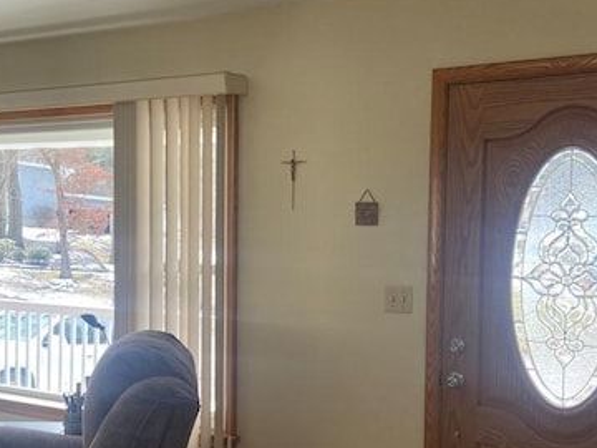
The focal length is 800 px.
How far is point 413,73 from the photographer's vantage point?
10.4ft

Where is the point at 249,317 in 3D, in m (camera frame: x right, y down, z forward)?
(-0.22, 0.41, 3.46)

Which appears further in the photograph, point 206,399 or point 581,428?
point 206,399

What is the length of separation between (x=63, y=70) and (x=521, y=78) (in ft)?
7.31

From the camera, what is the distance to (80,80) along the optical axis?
392cm

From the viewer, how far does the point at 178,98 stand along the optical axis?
3.53m

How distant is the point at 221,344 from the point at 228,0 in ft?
4.73

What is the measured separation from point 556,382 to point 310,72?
61.4 inches

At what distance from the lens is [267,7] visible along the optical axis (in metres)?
3.44

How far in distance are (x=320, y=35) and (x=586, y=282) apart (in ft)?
4.70

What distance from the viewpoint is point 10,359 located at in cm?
482

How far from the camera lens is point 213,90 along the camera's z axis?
3412mm

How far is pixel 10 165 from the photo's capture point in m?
4.81

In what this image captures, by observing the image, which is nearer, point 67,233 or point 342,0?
point 342,0

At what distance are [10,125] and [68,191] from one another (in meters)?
0.50

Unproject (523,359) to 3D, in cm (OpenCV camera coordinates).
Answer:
(82, 50, 294)

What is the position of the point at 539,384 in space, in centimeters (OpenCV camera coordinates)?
(87, 58, 291)

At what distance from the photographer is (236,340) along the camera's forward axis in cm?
346

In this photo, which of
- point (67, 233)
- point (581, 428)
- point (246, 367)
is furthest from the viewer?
point (67, 233)

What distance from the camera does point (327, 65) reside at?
333 cm

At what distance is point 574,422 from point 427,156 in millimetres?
1111

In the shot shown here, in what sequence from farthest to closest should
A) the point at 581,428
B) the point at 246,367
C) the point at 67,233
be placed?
the point at 67,233 > the point at 246,367 > the point at 581,428

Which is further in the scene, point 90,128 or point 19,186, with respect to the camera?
point 19,186
